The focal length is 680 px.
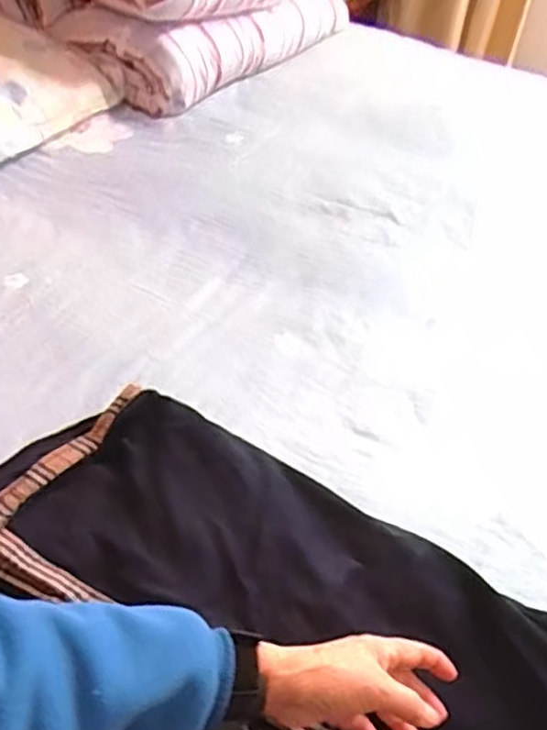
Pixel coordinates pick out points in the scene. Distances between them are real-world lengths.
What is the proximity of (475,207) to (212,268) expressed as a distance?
1.540 ft

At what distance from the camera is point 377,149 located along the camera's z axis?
1390mm

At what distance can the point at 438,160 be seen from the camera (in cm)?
134.7

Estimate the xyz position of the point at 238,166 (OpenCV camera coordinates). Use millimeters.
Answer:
(-67, -349, 1339)

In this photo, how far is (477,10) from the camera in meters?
2.336

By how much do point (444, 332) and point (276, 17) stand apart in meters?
1.017

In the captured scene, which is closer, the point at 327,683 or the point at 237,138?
the point at 327,683

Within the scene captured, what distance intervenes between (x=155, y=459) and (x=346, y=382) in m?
0.288

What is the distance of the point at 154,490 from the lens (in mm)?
672

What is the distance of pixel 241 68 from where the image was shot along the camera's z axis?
158.8cm

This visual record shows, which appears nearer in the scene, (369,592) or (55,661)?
(55,661)

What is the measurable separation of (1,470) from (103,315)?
0.302 m

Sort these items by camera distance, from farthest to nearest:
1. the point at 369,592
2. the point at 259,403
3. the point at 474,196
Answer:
the point at 474,196, the point at 259,403, the point at 369,592

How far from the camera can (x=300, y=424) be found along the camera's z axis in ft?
2.644

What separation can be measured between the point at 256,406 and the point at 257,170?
649 mm

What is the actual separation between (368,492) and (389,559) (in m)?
0.138

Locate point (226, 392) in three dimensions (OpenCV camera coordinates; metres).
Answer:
(-0.057, 0.036, 0.833)

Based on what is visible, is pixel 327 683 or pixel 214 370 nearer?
pixel 327 683

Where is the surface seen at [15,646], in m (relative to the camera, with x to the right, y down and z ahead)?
(-0.143, 0.154, 0.350)

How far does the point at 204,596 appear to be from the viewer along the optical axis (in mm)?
579

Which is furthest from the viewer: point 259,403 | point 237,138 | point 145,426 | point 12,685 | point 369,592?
point 237,138

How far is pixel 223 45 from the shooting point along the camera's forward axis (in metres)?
1.519

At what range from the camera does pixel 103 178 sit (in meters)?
1.254
